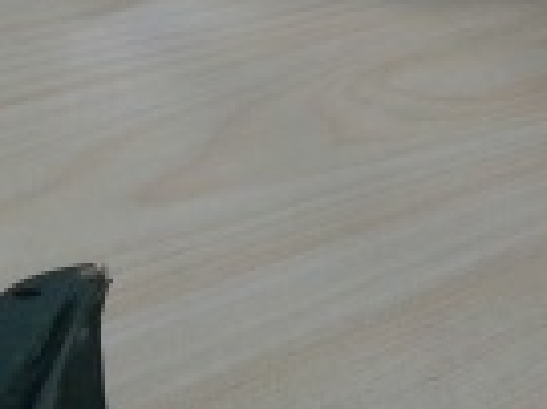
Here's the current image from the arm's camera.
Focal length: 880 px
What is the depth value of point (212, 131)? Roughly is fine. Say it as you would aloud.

Twenty-two centimetres.

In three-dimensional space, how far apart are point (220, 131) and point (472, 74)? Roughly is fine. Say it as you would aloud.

Nine centimetres.

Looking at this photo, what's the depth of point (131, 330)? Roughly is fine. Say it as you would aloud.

Seventeen centimetres.

